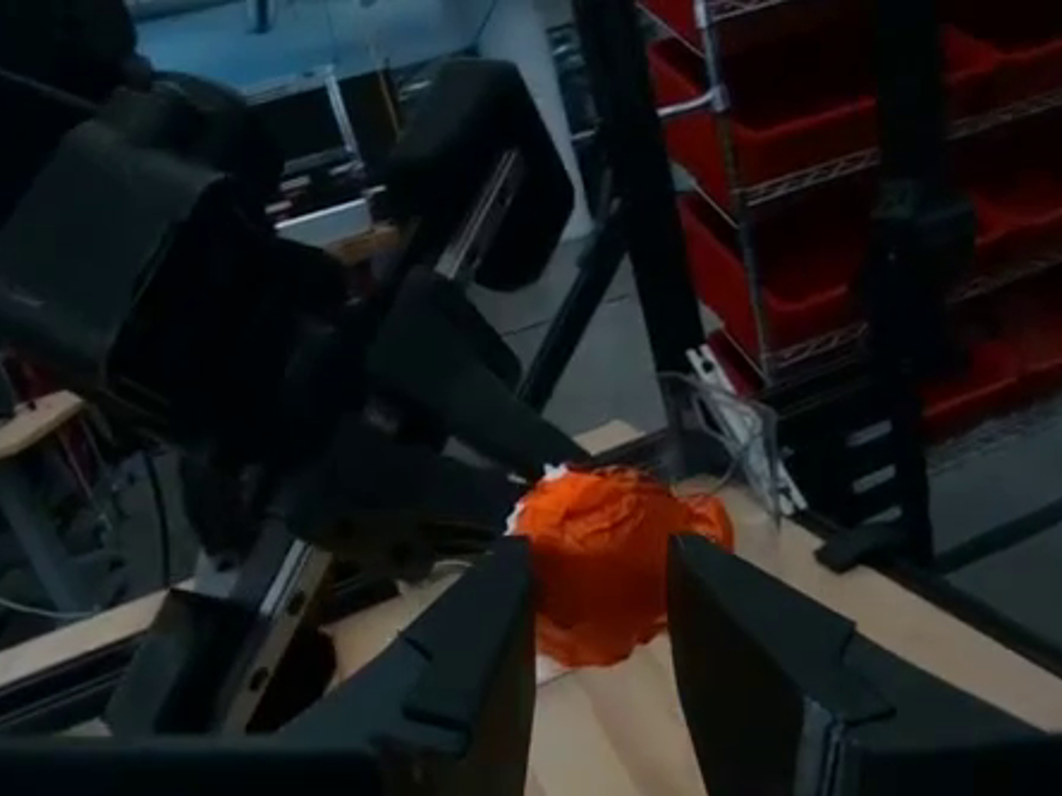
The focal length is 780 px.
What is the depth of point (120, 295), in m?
0.143
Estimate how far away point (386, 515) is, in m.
0.174
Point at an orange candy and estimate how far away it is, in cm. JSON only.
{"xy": [601, 517], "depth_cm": 10.6}
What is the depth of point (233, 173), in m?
0.159
